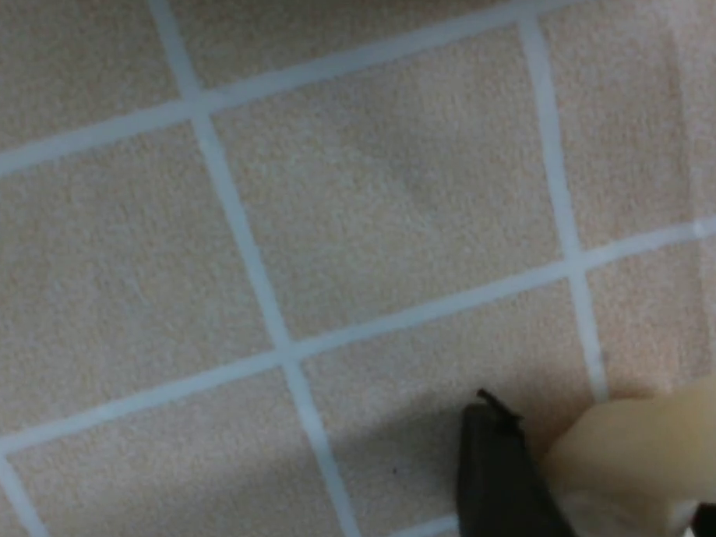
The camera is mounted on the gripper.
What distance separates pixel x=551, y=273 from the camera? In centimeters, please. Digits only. 11.9
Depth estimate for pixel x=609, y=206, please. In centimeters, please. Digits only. 11.8
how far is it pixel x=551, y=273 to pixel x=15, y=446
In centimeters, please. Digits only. 9.1
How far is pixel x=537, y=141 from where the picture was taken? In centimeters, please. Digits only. 11.2
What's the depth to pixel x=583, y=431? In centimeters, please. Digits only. 12.1
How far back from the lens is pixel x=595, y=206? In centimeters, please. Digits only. 11.7
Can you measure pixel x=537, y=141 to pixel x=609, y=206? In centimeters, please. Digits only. 1.7
